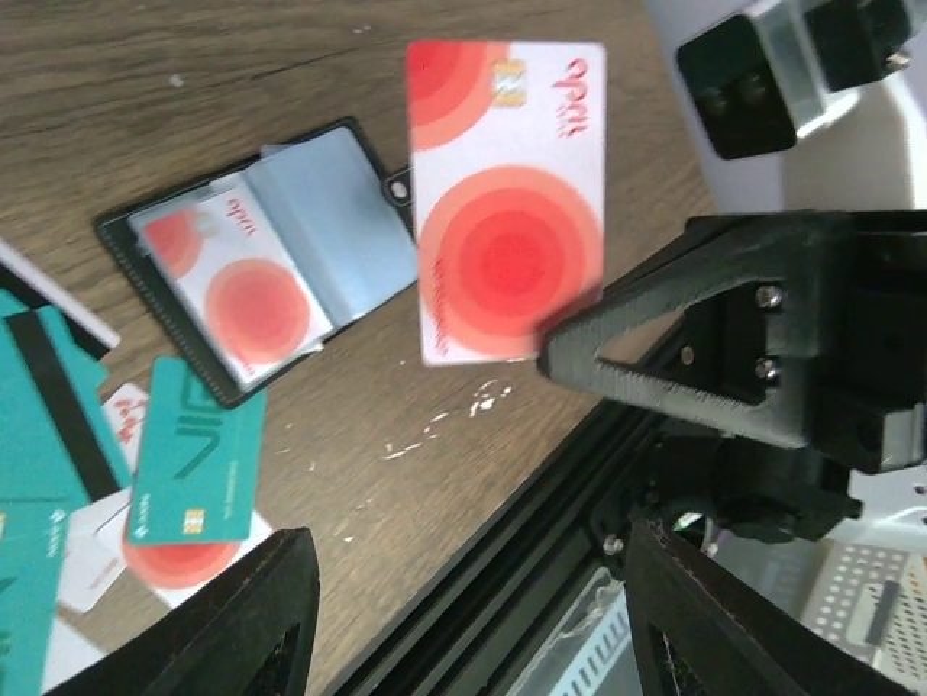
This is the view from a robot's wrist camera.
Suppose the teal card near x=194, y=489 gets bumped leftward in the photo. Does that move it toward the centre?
no

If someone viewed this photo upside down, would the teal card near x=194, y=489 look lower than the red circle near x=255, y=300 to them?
no

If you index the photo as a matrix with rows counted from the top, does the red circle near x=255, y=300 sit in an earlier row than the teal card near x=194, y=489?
yes

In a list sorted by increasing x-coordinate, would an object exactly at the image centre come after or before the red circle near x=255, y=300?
after

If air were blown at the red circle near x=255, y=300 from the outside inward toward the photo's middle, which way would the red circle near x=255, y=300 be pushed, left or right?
right

